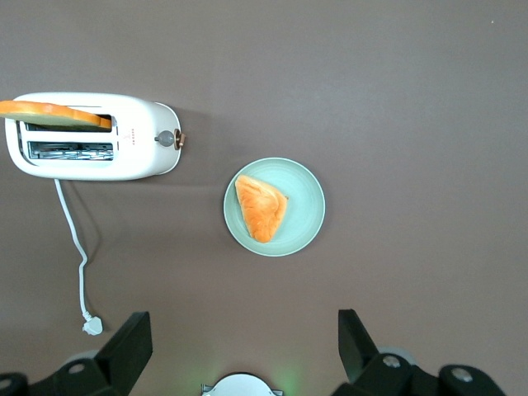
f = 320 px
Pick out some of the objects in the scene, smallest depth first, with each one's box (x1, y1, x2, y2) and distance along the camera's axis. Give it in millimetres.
- bread slice: [0, 101, 111, 130], 394 mm
- white toaster: [5, 92, 185, 181], 470 mm
- bread slice: [235, 175, 288, 243], 601 mm
- light green plate: [224, 158, 325, 257], 642 mm

